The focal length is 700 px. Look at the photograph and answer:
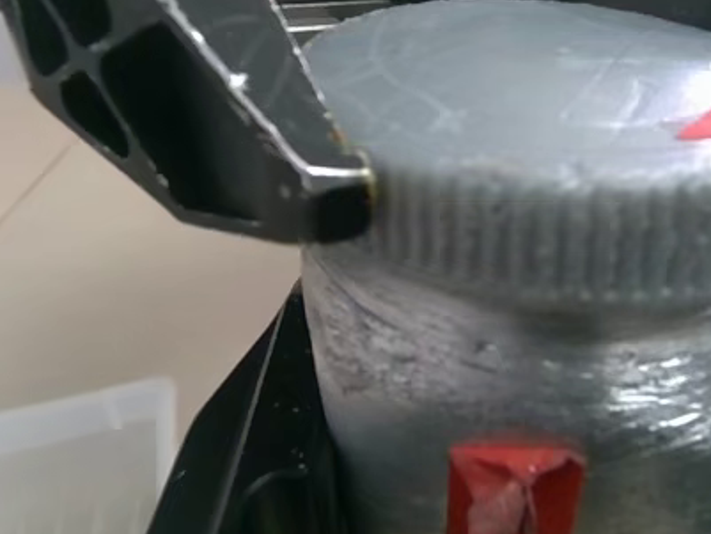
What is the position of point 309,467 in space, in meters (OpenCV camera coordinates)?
(-0.004, 0.017, 0.060)

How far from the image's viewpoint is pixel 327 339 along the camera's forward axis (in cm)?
6.1

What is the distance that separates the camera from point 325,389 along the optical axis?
64mm

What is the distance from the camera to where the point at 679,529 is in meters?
0.057

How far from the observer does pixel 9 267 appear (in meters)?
0.435

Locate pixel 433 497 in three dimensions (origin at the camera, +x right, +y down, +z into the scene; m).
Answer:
(0.007, 0.019, 0.059)

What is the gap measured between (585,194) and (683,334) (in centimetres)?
1.3

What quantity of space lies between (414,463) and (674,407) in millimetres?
21

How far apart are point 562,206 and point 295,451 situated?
0.101 feet

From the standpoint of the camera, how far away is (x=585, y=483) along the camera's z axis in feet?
0.178

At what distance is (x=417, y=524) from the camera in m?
0.062

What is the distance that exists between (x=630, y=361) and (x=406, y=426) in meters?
0.019

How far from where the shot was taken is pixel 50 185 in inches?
20.72

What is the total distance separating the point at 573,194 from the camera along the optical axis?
4.9 centimetres

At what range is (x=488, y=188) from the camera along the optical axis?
50mm

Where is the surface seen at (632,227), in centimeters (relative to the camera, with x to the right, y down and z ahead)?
(2.0, -0.3, 4.8)

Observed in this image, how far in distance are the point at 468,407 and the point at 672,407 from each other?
16 mm
